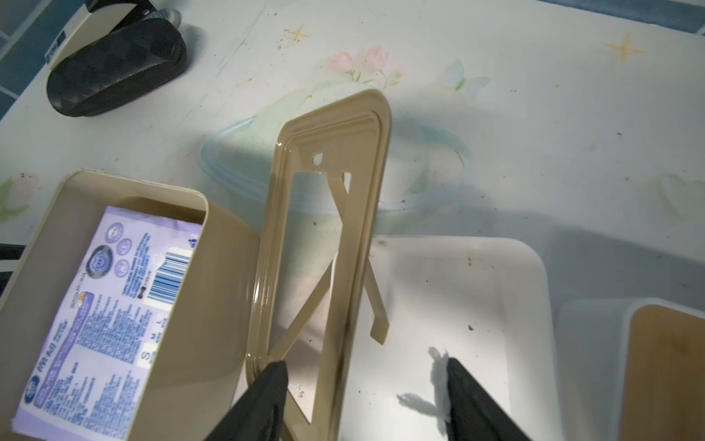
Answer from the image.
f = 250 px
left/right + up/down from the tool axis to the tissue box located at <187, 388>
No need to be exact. Shift 10 centimetres to the left and 6 centimetres down.
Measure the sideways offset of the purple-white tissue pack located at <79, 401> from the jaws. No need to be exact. Just about 17 centimetres to the left.
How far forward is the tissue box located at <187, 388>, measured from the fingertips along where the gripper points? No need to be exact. 3 centimetres or so.
